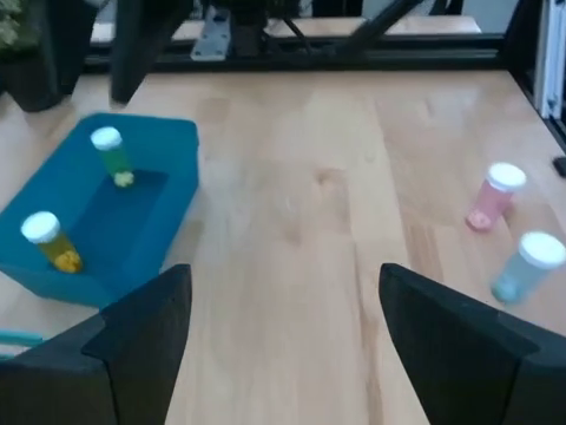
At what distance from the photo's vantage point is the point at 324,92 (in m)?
0.515

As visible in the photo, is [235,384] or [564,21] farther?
[564,21]

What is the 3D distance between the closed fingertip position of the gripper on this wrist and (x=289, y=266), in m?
0.225

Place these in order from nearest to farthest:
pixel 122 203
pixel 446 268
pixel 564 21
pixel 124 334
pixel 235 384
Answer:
pixel 124 334, pixel 235 384, pixel 446 268, pixel 122 203, pixel 564 21

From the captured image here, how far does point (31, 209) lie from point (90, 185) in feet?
0.259

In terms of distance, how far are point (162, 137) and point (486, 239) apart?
32.1cm

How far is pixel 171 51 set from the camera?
572 millimetres

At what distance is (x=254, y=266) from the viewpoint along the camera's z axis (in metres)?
0.333

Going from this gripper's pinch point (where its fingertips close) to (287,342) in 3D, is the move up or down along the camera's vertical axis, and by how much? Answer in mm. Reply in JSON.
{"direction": "down", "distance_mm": 78}

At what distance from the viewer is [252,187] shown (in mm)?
398

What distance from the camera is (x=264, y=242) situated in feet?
1.147

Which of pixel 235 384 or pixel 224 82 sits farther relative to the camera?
pixel 224 82

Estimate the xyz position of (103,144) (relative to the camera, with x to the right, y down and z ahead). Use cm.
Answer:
(-17.2, -6.5, 35.1)

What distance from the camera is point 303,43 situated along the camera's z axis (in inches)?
21.69

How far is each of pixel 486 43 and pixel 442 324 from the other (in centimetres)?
59.8

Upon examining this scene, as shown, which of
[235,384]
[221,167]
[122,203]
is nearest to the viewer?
[235,384]

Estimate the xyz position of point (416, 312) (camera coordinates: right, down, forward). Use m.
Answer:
(0.030, 0.023, 0.089)

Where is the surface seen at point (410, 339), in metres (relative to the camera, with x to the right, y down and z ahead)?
(0.030, 0.030, 0.092)

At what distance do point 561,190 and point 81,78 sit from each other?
622 millimetres

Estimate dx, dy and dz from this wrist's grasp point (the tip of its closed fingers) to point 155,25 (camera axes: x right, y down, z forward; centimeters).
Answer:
(-7.8, -13.2, 11.3)

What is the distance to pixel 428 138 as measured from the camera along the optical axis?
447 mm

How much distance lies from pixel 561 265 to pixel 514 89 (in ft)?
0.911

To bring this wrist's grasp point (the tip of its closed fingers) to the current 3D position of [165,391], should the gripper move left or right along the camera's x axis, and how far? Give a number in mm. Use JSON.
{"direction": "left", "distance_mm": 28}

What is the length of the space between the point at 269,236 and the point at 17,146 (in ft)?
1.135

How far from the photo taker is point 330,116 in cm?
47.8

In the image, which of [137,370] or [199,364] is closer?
[137,370]

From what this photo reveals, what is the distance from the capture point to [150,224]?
285mm
